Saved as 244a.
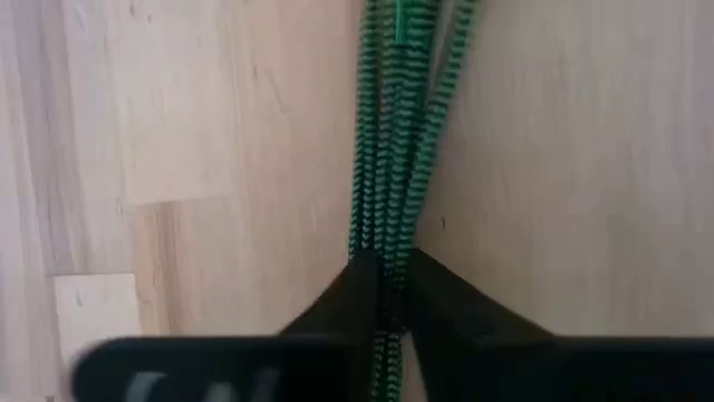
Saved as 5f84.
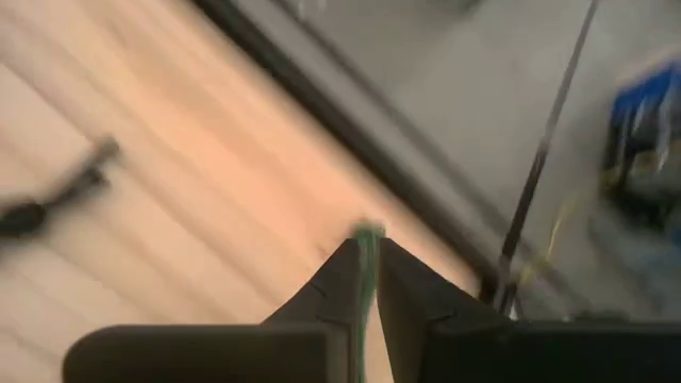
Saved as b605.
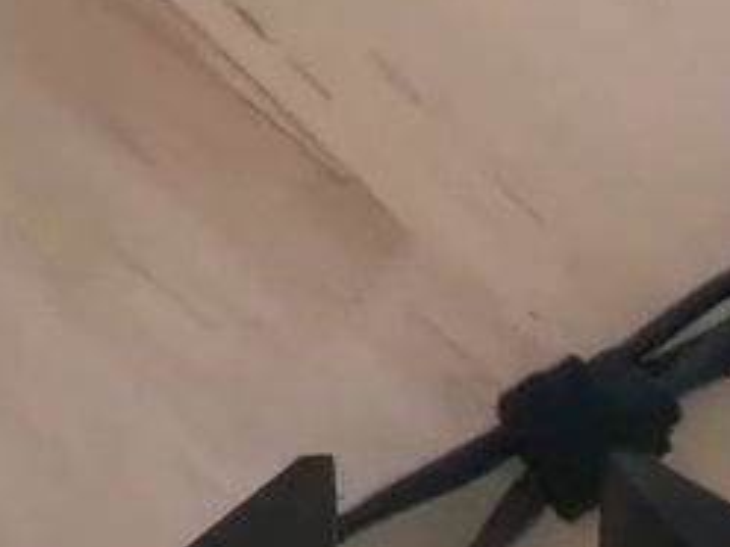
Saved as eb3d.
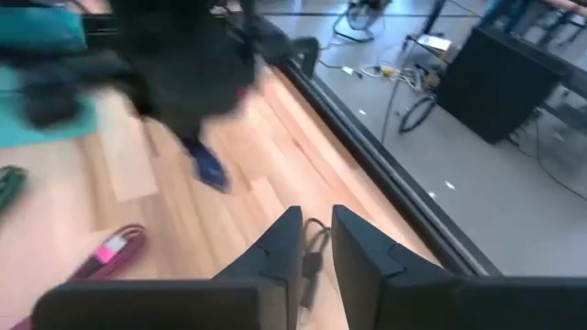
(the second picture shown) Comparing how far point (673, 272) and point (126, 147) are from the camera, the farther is point (673, 272).
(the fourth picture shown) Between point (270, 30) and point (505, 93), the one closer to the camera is point (270, 30).
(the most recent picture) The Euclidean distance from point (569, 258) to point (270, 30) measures 212 cm.
